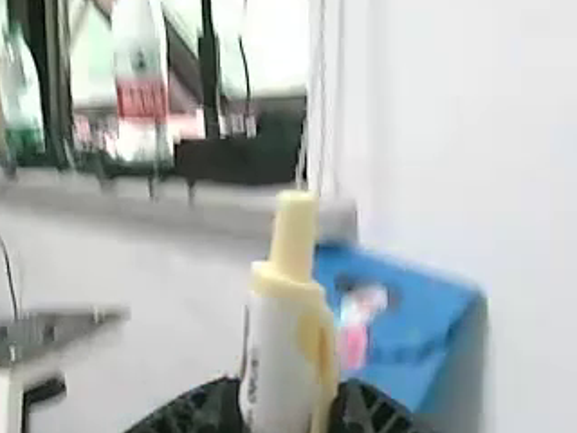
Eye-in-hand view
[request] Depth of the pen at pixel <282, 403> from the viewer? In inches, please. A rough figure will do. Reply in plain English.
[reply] The pen at pixel <282, 403> appears at a camera distance of 5 in.
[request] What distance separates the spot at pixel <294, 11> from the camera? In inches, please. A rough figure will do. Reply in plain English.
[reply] Measured from the camera, the spot at pixel <294, 11> is 39 in away.
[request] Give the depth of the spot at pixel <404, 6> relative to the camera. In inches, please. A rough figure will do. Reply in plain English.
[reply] Along the camera's viewing axis, the spot at pixel <404, 6> is 25 in out.
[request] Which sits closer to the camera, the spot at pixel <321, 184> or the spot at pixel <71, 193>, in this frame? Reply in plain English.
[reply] Of the spot at pixel <321, 184> and the spot at pixel <71, 193>, the lower depth value goes to the spot at pixel <321, 184>.
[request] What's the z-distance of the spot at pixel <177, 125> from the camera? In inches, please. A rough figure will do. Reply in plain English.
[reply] Looking through the camera, the spot at pixel <177, 125> is about 42 in away.
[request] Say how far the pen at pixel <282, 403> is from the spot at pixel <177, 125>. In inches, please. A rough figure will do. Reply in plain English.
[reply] In the real scene, the pen at pixel <282, 403> and the spot at pixel <177, 125> are separated by 38 in, point to point.
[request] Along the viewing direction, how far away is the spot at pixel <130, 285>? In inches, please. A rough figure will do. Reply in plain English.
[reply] As far as I can tell, the spot at pixel <130, 285> is 37 in from the camera.
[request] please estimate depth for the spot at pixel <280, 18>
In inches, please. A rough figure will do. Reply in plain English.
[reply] The range from the camera to the spot at pixel <280, 18> is 39 in.
